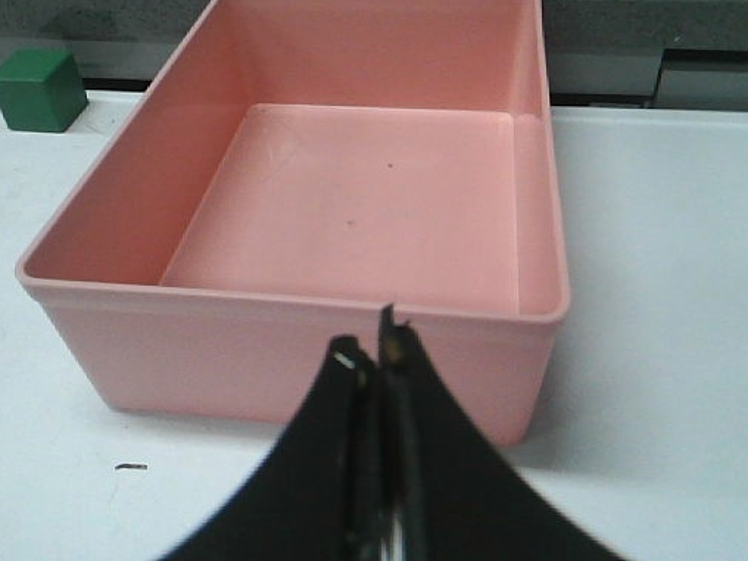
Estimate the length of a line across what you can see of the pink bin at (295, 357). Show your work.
Real size: about 23.7 cm
Opposite edges: (60, 211), (562, 217)
Apparent size = sqrt((562 - 60)^2 + (217 - 211)^2) = 502 px
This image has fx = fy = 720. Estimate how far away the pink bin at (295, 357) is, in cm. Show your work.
Distance from the camera = focal length * real size / apparent size = 720 * 23.7 / 502 = 34.0 cm
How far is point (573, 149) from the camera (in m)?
0.54
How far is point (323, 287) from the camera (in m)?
0.44
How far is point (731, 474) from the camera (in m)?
0.34
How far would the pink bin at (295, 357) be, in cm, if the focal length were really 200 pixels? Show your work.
Distance from the camera = focal length * real size / apparent size = 200 * 23.7 / 502 = 9.4 cm
